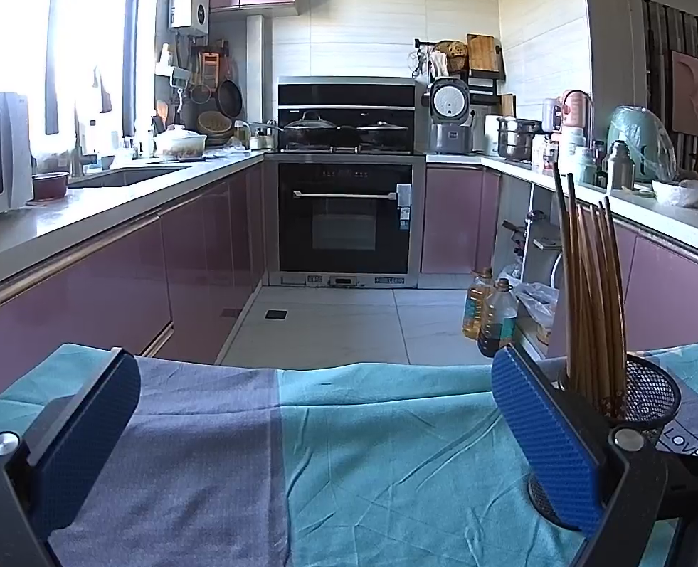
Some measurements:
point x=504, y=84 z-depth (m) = 2.6
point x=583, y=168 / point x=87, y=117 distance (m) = 1.8
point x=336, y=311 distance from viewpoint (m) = 2.3
